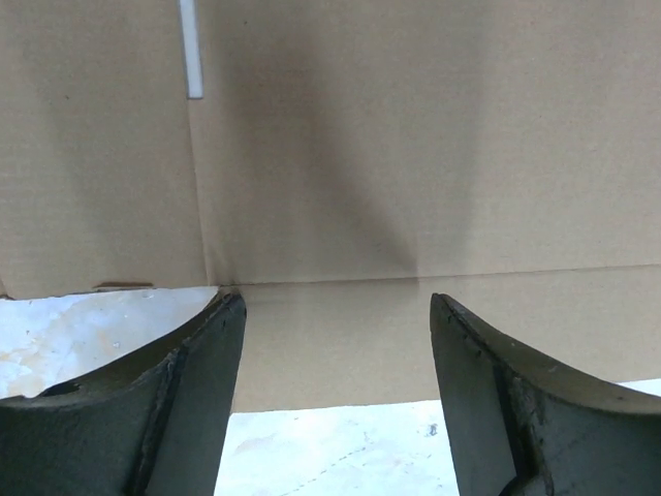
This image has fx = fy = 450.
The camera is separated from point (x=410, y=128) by 13 cm.
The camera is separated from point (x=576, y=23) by 12 cm.
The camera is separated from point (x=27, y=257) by 14 cm.
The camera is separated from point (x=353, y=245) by 15 cm.
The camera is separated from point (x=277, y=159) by 13 cm.
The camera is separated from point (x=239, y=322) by 14 cm.
